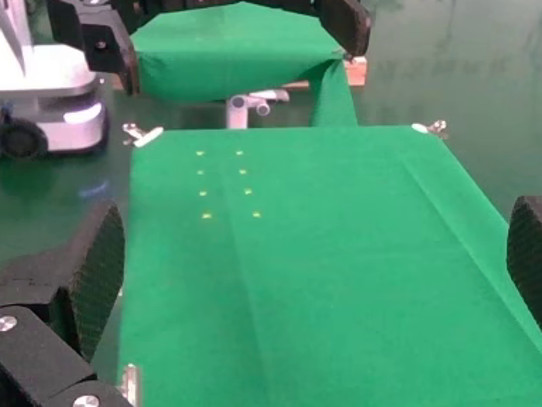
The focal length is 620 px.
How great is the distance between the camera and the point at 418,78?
2826mm

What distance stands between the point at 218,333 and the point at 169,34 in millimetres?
1057

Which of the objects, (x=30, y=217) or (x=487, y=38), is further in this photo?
(x=487, y=38)

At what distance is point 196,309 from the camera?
76.4cm

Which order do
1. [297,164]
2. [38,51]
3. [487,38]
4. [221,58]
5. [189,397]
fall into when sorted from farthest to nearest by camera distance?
[487,38], [38,51], [221,58], [297,164], [189,397]

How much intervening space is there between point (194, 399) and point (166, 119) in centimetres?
169.2

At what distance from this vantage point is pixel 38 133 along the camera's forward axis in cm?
203.1

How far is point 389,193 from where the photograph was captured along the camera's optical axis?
3.259 ft

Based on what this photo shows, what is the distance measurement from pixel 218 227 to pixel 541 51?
271.6 centimetres

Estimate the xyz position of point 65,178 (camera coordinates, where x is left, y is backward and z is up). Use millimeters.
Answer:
(672, -2016, 84)

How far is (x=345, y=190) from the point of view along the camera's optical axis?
1.002m

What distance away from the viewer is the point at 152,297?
774mm

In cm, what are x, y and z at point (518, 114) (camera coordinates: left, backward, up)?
(-104.2, -255.0, 37.4)

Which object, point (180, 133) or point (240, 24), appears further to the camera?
point (240, 24)

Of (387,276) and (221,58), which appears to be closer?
(387,276)

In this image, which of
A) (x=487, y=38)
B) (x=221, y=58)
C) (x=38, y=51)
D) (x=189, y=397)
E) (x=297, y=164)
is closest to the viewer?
(x=189, y=397)

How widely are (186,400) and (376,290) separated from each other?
0.288 meters

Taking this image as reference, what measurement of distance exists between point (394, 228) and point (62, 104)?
4.831ft

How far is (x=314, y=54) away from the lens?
152.1 centimetres

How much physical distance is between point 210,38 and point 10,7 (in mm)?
781

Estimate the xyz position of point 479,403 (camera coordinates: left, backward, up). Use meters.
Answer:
(-0.225, -0.667, -0.216)

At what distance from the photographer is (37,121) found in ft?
6.638

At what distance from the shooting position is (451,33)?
3268mm
